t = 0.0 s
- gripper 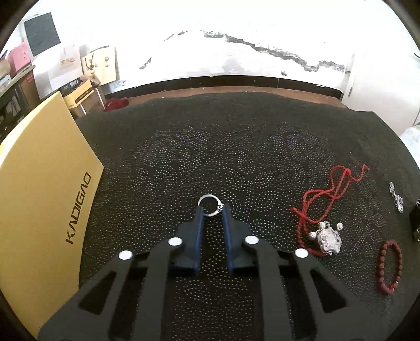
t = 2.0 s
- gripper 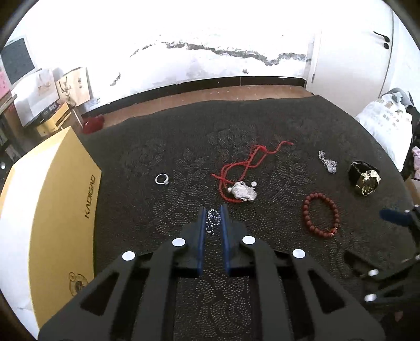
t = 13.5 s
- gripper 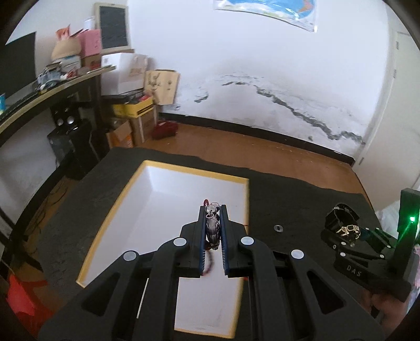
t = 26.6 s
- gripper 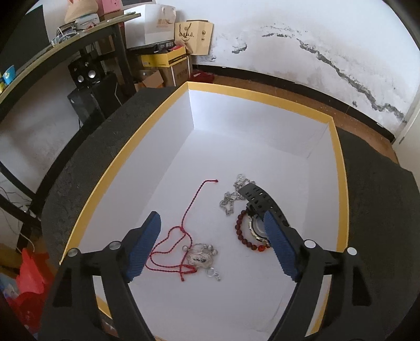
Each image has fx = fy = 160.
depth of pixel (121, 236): 183 mm
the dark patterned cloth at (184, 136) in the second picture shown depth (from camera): 286 mm
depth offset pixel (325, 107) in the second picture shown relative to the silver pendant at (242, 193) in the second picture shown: 163 mm
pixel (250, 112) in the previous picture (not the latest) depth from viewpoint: 1485 mm
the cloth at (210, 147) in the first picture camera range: 176 mm
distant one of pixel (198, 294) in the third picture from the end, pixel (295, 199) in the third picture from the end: pixel (295, 199) in the third picture from the end
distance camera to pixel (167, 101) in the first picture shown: 256 mm
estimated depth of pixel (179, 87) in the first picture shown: 1289 mm
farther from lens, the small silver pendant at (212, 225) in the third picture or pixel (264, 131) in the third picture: pixel (264, 131) in the third picture
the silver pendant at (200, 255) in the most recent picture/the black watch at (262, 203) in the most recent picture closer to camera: the black watch
